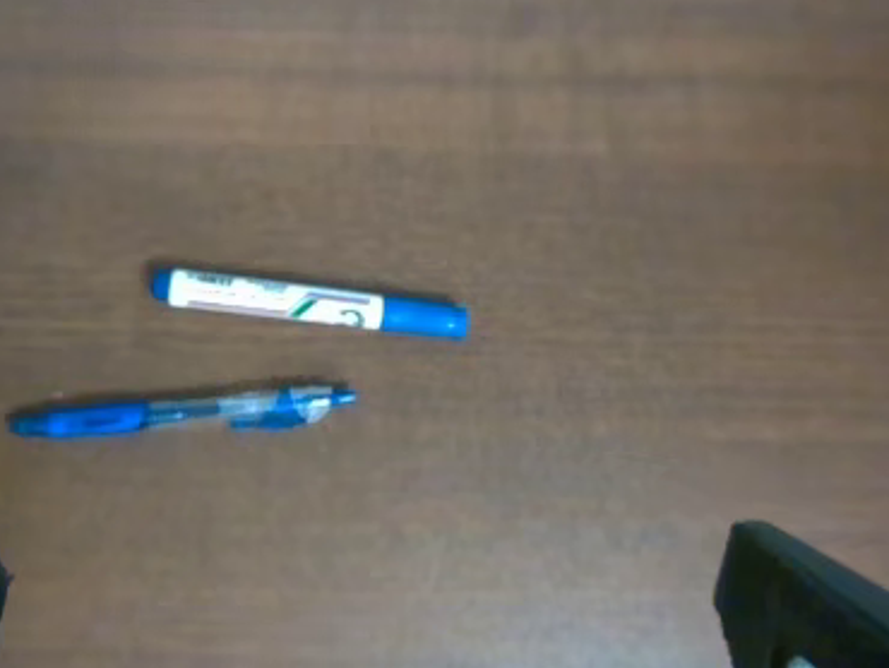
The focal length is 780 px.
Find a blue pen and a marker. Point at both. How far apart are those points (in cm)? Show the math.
Blue pen: at (277, 409), depth ≈ 33.4 cm
Marker: at (212, 291), depth ≈ 33.9 cm
Difference across the image ≈ 5.8 cm
Depth difference = 33.9 − 33.4 = 0.5 cm
Straight-line distance = √(difference across the image² + depth difference²) = √(5.8² + 0.5²) = 5.8 cm
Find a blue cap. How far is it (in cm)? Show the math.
Location: (414, 315)
Opposite edges: (384, 313), (468, 323)
Apparent size = √((468 − 384)² + (323 − 313)²) = 85 px
True size ≈ 3.8 cm
Distance from the camera = focal length × true size ÷ apparent size = 780 × 3.8 ÷ 85 = 34.9 cm
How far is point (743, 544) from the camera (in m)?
0.09
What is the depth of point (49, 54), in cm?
38.3
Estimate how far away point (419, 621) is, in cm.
32.1
